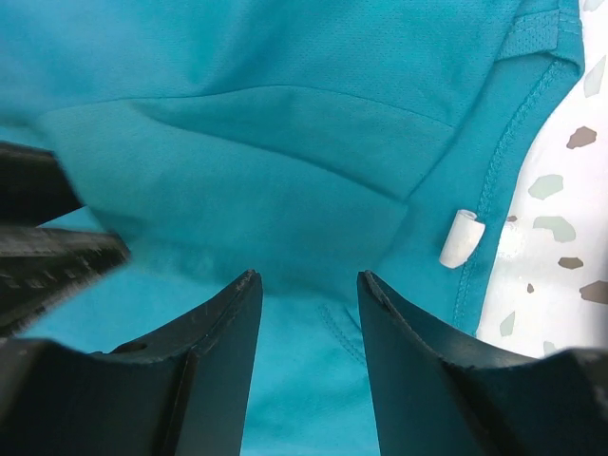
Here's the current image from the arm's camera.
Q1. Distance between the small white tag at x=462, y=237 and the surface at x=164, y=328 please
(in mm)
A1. 133 millimetres

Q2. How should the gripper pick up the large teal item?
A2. Pinch a raised fold gently and lift it slowly so it doesn't snag or slip.

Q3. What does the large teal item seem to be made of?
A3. It seems to be made of soft fabric.

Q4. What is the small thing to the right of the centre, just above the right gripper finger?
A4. It is a small white curled piece that looks like a clothing tag.

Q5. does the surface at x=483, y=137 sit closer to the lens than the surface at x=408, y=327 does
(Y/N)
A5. N

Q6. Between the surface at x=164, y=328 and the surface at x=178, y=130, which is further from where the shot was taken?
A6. the surface at x=178, y=130

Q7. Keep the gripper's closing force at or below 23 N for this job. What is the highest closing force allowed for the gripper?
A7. 23 N

